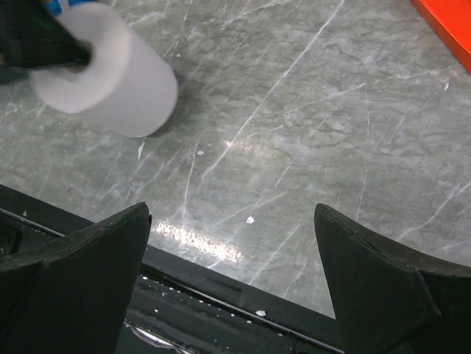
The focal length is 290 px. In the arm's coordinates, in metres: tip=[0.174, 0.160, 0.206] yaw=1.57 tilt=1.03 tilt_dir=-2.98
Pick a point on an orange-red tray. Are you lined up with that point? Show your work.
Orange-red tray: pixel (449, 16)
Where the gripper would land if lowered vertically: (282, 213)
Offset right in the picture ≈ 0.184 m
Offset up in the picture ≈ 0.210 m
Picture right, in the arm's axes = (cos(yaw), sin(yaw)) = (cos(1.57), sin(1.57)) = (0.001, 1.000)
Picture up, in the arm's axes = (-sin(yaw), cos(yaw)) = (-1.000, 0.001)
Move = offset right × picture right + offset up × picture up = 0.184 × (0.001, 1.000) + 0.210 × (-1.000, 0.001) = (-0.210, 0.184) m
Goal = tip + move = (0.174, 0.160) + (-0.210, 0.184) = (-0.036, 0.344) m
Distance to move = √((-0.210)² + 0.184²) = 0.279 m
Lined up (within 0.02 m)? 0.279 ≥ 0.02, so no
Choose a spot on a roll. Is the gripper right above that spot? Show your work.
Roll: pixel (125, 91)
Where the gripper would land if lowered vertically: (282, 213)
Offset right in the picture ≈ -0.137 m
Offset up in the picture ≈ 0.117 m
Picture right, in the arm's axes = (cos(yaw), sin(yaw)) = (cos(1.57), sin(1.57)) = (0.001, 1.000)
Picture up, in the arm's axes = (-sin(yaw), cos(yaw)) = (-1.000, 0.001)
Move = offset right × picture right + offset up × picture up = -0.137 × (0.001, 1.000) + 0.117 × (-1.000, 0.001) = (-0.117, -0.137) m
Goal = tip + move = (0.174, 0.160) + (-0.117, -0.137) = (0.057, 0.023) m
Distance to move = √((-0.117)² + (-0.137)²) = 0.180 m
Lined up (within 0.02 m)? 0.180 ≥ 0.02, so no
